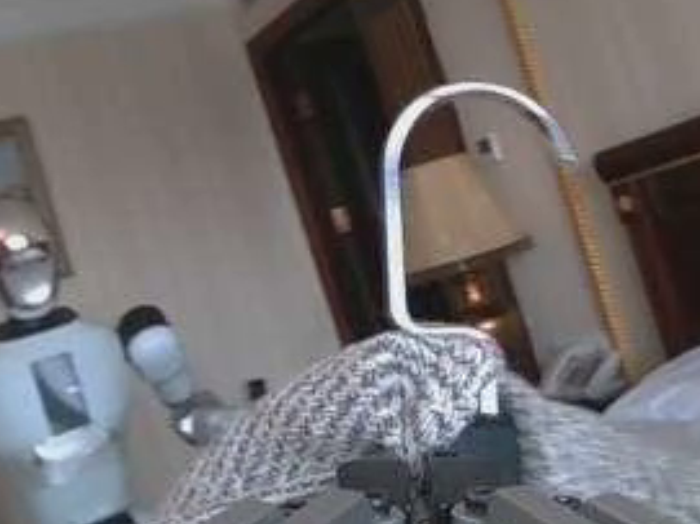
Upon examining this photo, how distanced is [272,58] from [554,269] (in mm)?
1667

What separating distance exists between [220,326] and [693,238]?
2038 mm

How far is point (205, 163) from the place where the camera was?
406.6cm

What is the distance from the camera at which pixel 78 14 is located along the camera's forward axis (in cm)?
390.4

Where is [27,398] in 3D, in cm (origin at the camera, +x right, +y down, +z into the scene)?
(-57.9, 24.6, 183.4)

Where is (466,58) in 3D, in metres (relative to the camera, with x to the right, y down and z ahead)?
(0.354, -0.620, 3.083)

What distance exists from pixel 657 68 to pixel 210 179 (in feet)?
6.73

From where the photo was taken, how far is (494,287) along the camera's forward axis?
3.01m

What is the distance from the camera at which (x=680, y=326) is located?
2583 mm

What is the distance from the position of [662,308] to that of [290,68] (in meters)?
2.06

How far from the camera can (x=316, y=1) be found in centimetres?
366.5

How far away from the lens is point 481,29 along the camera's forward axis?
2.98 metres

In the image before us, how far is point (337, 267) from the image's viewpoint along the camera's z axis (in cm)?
415.2

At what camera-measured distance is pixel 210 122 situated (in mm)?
4104

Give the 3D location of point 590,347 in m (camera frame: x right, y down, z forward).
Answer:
(0.654, 0.232, 2.774)

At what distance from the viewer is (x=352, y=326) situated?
4158mm
